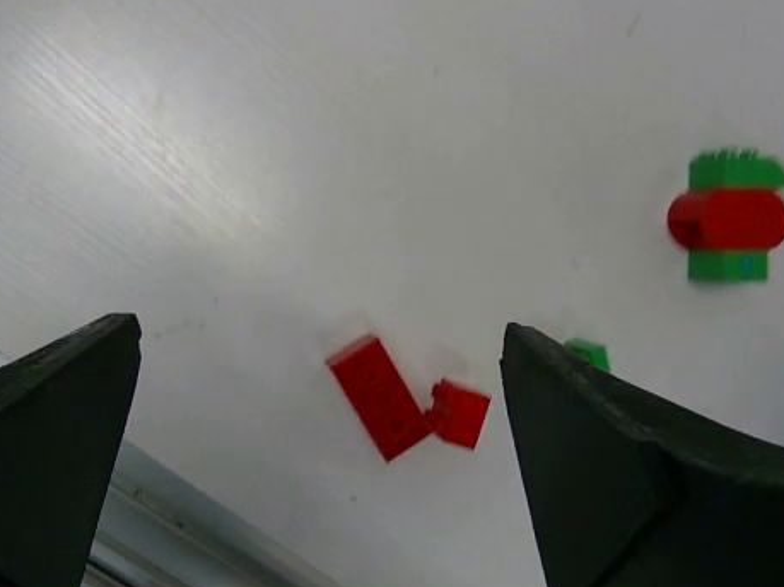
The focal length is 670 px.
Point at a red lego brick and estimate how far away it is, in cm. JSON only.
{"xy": [368, 376], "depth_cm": 36.6}
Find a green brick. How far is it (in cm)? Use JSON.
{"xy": [709, 265], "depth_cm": 40.9}
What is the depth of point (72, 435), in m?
0.12
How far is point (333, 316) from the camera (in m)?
0.38
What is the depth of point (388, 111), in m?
0.38
